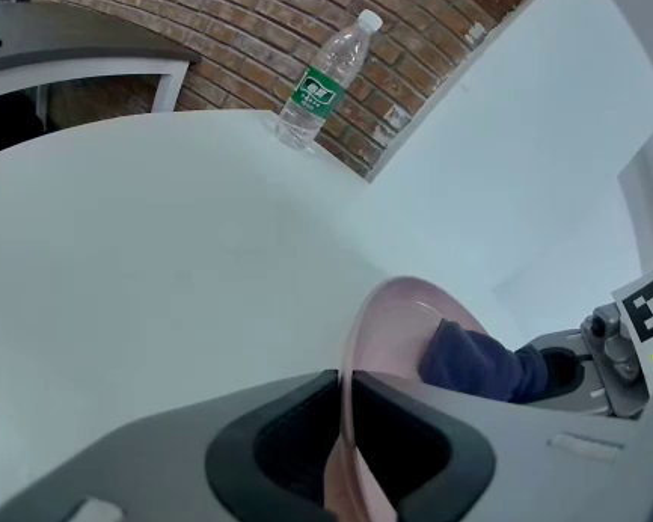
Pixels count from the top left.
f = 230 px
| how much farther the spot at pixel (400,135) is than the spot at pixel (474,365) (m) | 0.351 |
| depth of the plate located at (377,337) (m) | 0.154 |
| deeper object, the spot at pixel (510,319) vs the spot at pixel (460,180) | spot at pixel (510,319) |
